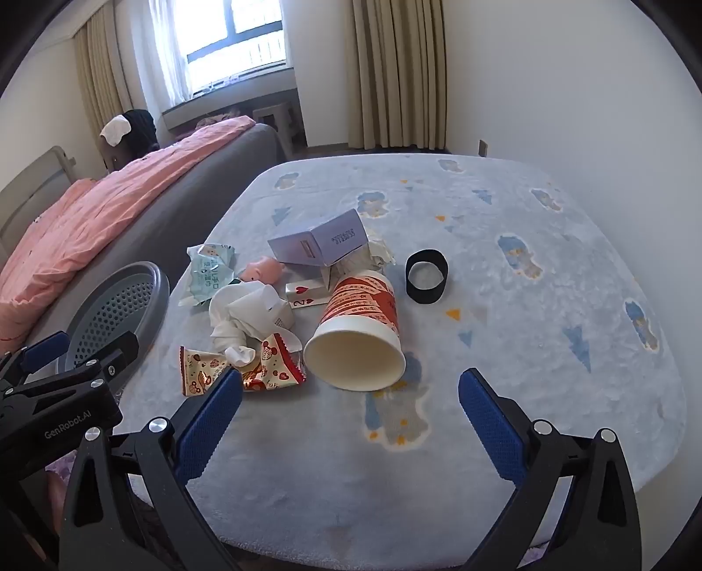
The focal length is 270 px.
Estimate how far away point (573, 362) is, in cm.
19.1
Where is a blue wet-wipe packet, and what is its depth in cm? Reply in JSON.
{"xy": [213, 262], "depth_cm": 29.8}
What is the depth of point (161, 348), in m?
0.249
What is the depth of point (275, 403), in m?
0.205
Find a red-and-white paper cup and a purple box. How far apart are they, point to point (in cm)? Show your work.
Red-and-white paper cup: at (354, 352), depth ≈ 18.7 cm
Purple box: at (320, 242), depth ≈ 19.6 cm
Offset in the image plane ≈ 8.3 cm
Depth offset = 19.6 − 18.7 = 0.9 cm
Distance = √(offset in the image plane² + depth offset²) = √(8.3² + 0.9²) = 8.3 cm
